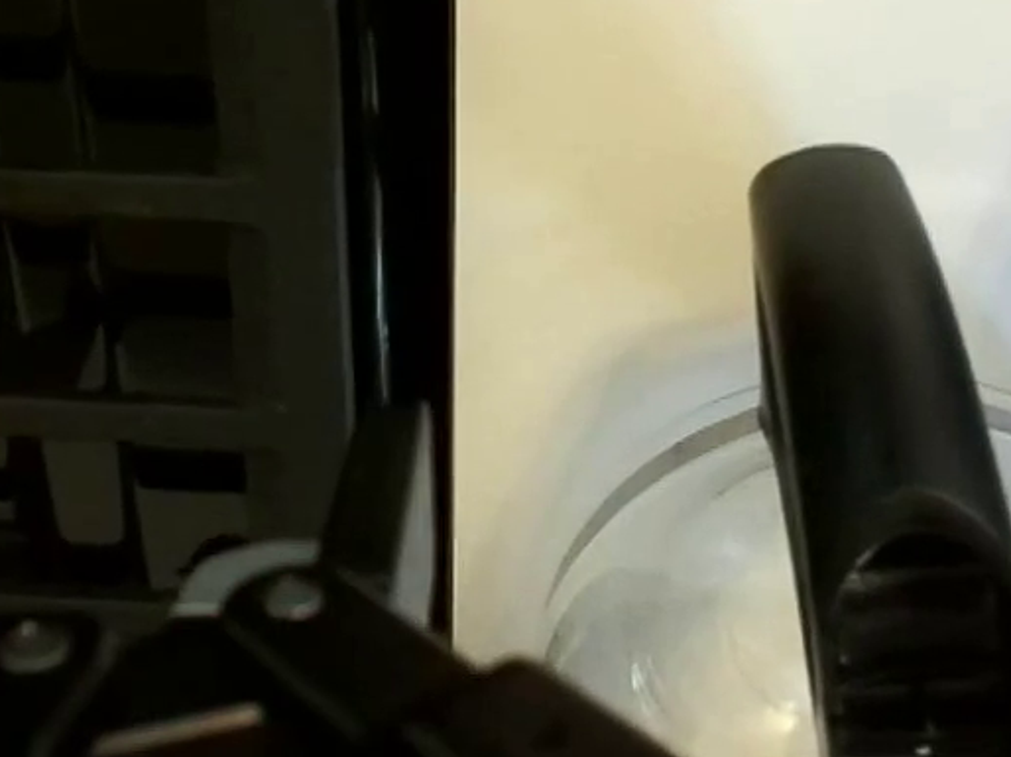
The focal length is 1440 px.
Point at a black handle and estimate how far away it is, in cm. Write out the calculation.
Position in the image: (921, 638)
Endpoints: (779, 481), (990, 442)
Size in pixels = sqrt((990 - 779)^2 + (481 - 442)^2) = 215 px
Actual size ≈ 2.9 cm
Distance = focal length * actual size / size in pixels = 1440 * 2.9 / 215 = 19.4 cm
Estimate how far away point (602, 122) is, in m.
0.30
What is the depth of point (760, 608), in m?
0.34
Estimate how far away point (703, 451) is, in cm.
32.5
